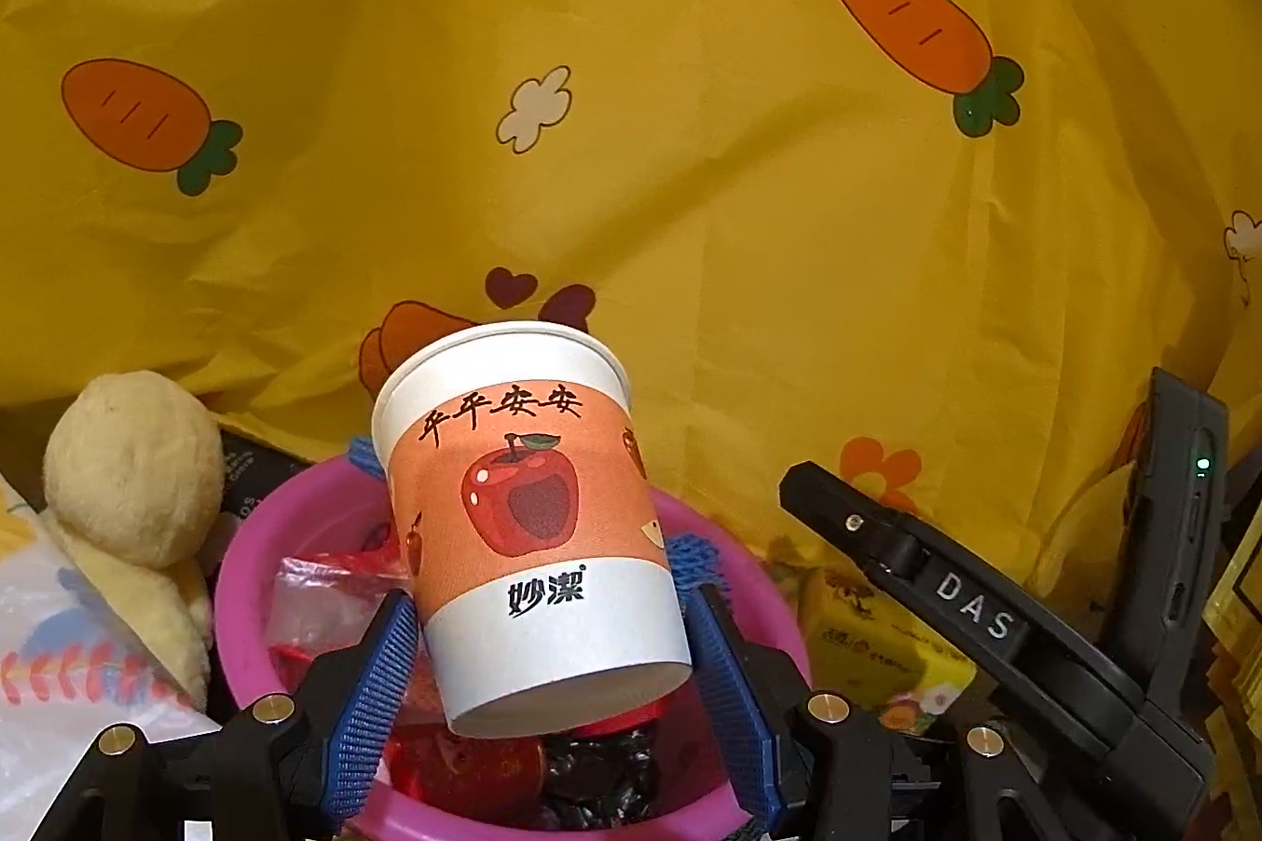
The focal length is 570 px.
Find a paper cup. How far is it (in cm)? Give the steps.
Location: (505, 444)
Endpoints: (407, 556), (649, 496)
Size in pixels = sqrt((649 - 407)^2 + (556 - 496)^2) = 249 px
Real size ≈ 5.3 cm
Distance = focal length * real size / size in pixels = 570 * 5.3 / 249 = 12.1 cm
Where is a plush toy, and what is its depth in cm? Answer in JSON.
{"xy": [132, 466], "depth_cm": 28.5}
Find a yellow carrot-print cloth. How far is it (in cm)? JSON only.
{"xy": [888, 167], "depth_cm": 27.9}
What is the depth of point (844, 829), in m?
0.051
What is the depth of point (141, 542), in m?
0.297
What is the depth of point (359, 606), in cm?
21.4
